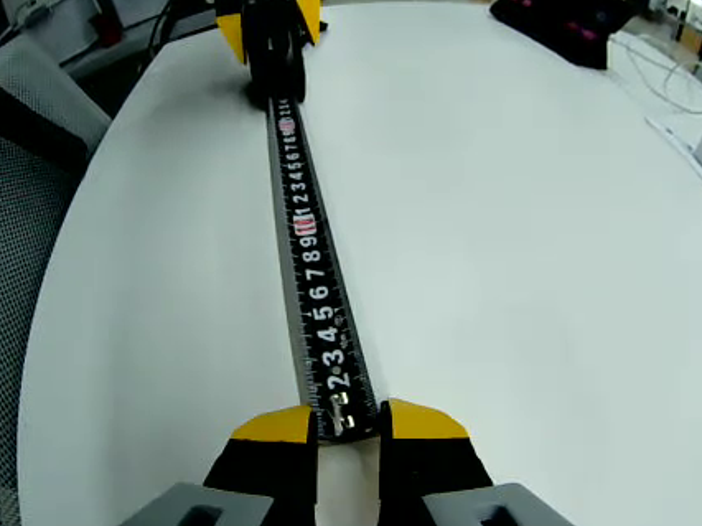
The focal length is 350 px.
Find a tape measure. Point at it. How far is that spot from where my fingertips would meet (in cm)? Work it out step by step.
Where the fingertips would meet: pixel (359, 392), depth ~ 12.5 cm
Tape measure: pixel (330, 356), depth ~ 13.0 cm
Ahead = object depth - fingertip depth = 13.0 - 12.5 = 0.5 cm
Right of the fingertips ~ -1.1 cm
Down from the fingertips ~ -1.3 cm
Total distance = sqrt(ahead**2 + right**2 + down**2) = sqrt(0.5**2 + (-1.1)**2 + (-1.3)**2) = 1.8 cm
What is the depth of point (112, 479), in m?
0.10
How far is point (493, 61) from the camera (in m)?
0.33
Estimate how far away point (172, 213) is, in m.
0.20
